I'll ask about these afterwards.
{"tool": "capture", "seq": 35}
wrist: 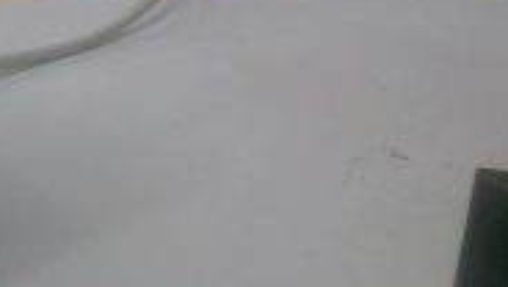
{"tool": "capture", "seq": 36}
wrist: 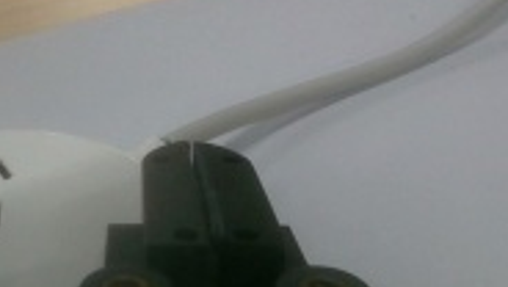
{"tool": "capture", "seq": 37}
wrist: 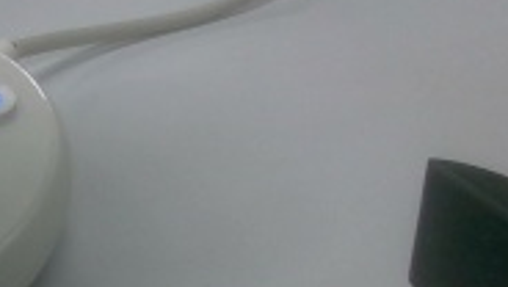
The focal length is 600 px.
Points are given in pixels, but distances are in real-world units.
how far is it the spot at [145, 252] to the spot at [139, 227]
0.9 cm.
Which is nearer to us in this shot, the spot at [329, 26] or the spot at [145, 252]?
The spot at [145, 252].
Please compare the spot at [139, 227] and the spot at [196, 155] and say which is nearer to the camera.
The spot at [139, 227].
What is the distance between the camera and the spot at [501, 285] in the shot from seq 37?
8.5 cm.
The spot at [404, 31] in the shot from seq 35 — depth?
42.9 cm.
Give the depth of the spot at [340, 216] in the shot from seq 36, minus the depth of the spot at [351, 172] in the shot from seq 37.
-5.3 cm.
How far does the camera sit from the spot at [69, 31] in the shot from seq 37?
22.3 cm.
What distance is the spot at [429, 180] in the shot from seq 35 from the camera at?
28.8 cm.
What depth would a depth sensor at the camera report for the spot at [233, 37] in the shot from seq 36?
22.2 cm.
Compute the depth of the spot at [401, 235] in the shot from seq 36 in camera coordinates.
16.3 cm.
